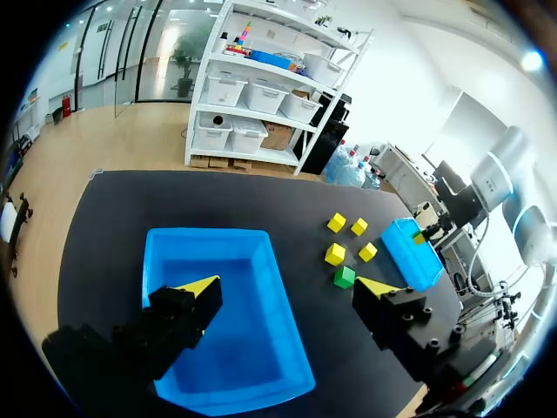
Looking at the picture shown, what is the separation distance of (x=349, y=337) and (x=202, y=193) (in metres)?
0.40

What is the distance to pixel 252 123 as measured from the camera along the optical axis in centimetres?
149.5

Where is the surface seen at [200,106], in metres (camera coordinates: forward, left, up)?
(1.063, 0.627, 0.771)

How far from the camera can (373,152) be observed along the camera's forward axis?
6.901 ft

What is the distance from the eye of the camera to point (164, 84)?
181.0 cm

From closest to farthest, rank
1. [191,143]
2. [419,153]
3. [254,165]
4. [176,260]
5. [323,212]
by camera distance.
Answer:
[176,260]
[323,212]
[191,143]
[254,165]
[419,153]

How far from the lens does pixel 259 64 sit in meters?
0.96

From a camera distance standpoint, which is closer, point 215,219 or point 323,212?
point 215,219

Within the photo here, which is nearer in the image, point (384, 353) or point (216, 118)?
point (384, 353)

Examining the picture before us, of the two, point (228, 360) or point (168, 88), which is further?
point (168, 88)

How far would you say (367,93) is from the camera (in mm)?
1858

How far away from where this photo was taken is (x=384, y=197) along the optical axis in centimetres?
74.2

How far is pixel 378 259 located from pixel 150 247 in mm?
490

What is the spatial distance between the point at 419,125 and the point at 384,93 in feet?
3.83

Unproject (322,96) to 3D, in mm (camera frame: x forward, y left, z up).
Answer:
(1525, -351, 1152)

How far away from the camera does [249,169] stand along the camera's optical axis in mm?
1639

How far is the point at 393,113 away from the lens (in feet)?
7.04

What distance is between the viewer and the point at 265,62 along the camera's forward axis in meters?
0.97

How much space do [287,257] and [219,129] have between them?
1.28 meters

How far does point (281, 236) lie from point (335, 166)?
69.77 inches

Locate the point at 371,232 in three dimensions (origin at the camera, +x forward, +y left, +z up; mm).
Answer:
(502, -250, -57)

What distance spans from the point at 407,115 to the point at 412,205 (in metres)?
1.55

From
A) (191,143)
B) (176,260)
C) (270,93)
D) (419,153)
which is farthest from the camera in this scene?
(419,153)
